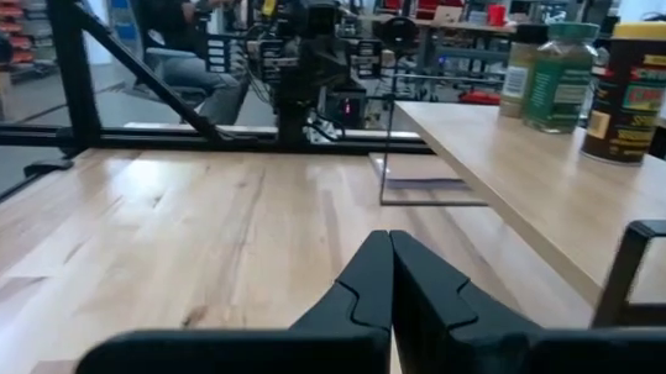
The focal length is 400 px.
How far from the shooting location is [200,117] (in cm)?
73.1

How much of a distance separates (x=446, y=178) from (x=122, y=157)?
55.1 cm

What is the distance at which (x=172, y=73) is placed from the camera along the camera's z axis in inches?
96.47

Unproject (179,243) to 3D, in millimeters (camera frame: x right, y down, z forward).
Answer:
(-169, 63, 450)

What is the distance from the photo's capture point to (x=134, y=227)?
0.478 metres

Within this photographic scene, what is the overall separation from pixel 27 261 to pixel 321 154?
47.1 centimetres

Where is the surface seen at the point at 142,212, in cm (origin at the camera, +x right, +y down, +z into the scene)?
(-23.8, 3.3, 51.1)

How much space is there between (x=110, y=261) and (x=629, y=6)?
4.759 metres

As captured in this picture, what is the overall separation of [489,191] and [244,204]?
36.6 cm

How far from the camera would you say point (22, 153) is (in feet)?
2.283

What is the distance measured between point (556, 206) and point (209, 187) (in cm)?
47.6

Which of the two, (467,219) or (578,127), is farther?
(467,219)

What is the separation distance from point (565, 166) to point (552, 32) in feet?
0.529

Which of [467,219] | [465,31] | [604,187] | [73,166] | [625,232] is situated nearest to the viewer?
[625,232]

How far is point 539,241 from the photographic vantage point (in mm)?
205

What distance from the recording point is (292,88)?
2.357 feet

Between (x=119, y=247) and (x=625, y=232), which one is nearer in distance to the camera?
(x=625, y=232)

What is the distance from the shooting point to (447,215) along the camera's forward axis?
0.556 meters

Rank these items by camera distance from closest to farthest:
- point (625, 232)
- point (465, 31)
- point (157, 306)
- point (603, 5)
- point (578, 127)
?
point (625, 232) < point (157, 306) < point (578, 127) < point (603, 5) < point (465, 31)

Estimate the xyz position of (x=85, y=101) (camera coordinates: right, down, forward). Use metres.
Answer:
(-0.421, -0.146, 0.698)

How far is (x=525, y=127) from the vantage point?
42.4 centimetres

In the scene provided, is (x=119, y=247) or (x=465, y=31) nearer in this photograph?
(x=119, y=247)

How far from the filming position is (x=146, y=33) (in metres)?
2.381
